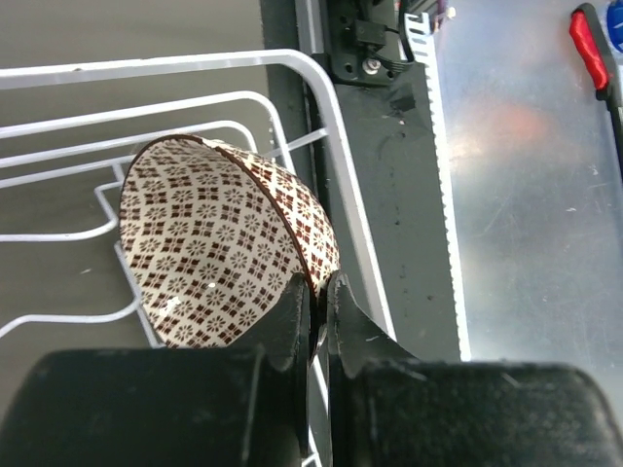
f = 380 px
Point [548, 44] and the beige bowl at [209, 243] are 18.7 inches apart.
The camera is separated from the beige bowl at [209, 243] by 7.6 inches.
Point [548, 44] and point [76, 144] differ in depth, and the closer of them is point [76, 144].
